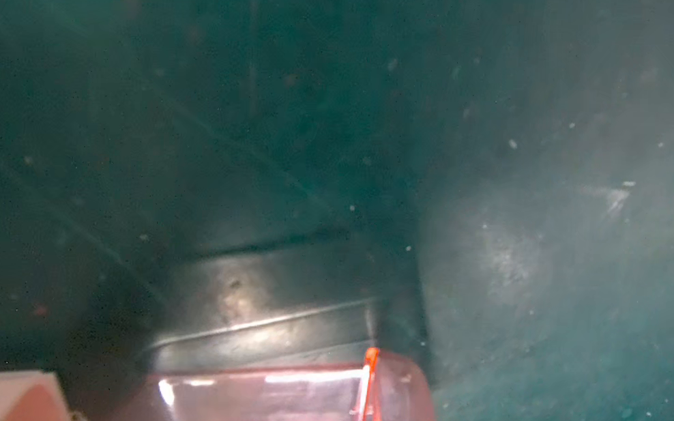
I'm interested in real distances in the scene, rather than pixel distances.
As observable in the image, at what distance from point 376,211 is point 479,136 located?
23mm

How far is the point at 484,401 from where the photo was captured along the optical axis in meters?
0.11

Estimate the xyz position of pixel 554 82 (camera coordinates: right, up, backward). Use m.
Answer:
(0.040, 0.022, -0.082)

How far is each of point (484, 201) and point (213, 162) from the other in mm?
51

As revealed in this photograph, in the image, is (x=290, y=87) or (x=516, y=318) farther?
(x=516, y=318)

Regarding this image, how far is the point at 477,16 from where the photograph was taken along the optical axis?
78 millimetres

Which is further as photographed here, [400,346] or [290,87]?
[400,346]

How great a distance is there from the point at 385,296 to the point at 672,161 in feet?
0.22

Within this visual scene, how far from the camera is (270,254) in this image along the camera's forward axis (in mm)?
93

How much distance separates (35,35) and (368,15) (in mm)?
48

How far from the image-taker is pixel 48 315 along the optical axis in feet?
0.31

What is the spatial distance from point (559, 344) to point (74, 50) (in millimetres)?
110

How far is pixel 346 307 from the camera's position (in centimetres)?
9.8

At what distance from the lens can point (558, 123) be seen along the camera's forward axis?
84mm

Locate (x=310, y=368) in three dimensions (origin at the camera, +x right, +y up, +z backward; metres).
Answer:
(-0.005, -0.033, -0.102)

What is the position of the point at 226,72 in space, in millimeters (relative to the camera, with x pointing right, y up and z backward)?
(-16, 20, -80)

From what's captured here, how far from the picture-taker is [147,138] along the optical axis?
8.4 centimetres

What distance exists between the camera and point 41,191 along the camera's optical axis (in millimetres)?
87

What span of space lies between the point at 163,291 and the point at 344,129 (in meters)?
0.05

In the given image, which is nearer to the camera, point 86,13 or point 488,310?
point 86,13

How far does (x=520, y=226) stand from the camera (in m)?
0.09
